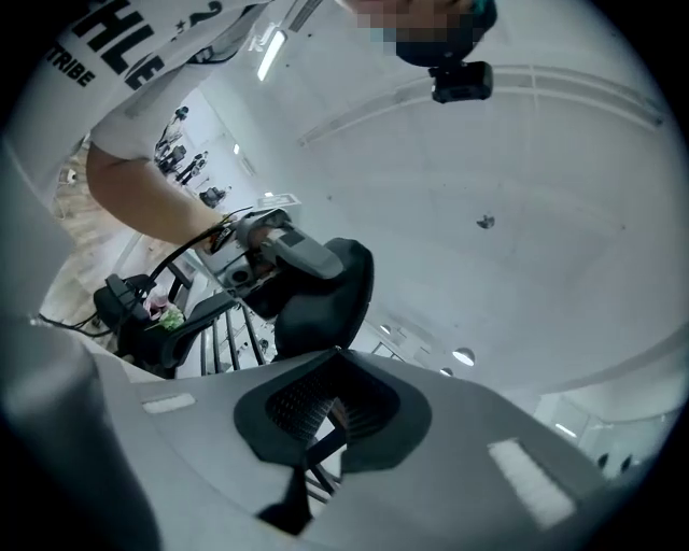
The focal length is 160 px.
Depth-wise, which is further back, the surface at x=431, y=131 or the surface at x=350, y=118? The surface at x=350, y=118.
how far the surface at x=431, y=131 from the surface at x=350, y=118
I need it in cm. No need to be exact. 137 cm.
